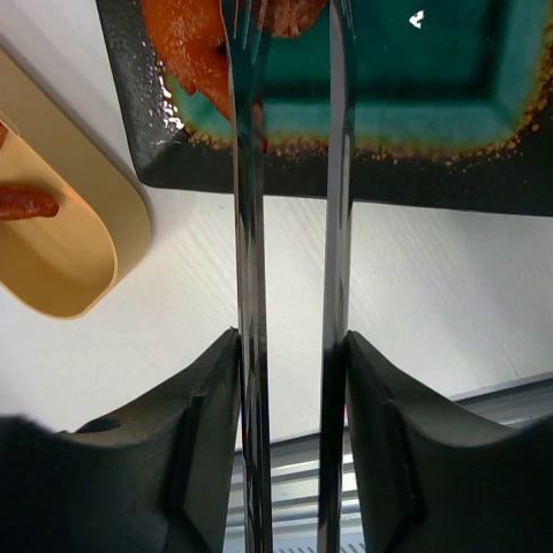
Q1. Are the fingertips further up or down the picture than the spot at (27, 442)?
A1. Up.

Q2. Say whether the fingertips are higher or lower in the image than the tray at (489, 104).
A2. Lower.

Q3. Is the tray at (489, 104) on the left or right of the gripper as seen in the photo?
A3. Right.

